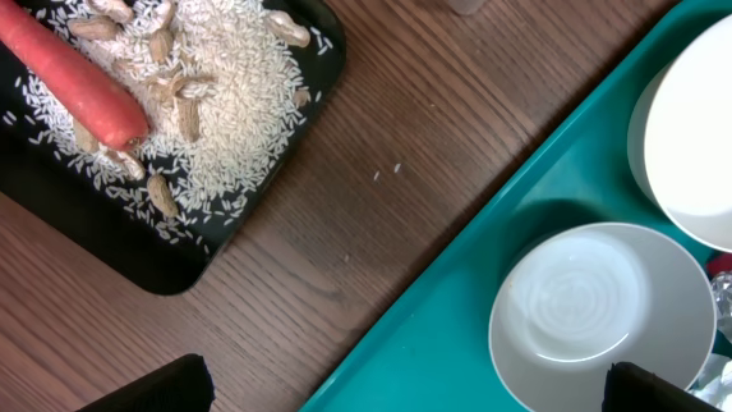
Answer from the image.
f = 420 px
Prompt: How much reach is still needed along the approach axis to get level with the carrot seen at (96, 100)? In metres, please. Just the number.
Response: 0.163

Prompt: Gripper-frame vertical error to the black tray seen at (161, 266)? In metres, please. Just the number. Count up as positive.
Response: -0.063

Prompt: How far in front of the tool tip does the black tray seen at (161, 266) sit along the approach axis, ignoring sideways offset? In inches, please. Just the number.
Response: 6.0

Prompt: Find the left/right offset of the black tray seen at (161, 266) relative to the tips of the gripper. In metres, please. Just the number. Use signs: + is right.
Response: -0.157

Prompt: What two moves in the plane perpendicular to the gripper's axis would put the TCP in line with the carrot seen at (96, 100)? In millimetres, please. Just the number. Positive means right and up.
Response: (-171, 37)

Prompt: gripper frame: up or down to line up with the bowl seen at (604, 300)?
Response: down

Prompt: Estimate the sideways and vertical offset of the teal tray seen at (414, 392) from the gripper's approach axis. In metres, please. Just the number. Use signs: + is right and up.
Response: (0.004, -0.154)

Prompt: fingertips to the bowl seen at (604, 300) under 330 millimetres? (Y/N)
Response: Y

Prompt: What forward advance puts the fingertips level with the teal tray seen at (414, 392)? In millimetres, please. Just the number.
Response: 138

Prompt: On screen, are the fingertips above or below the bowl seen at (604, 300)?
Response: below

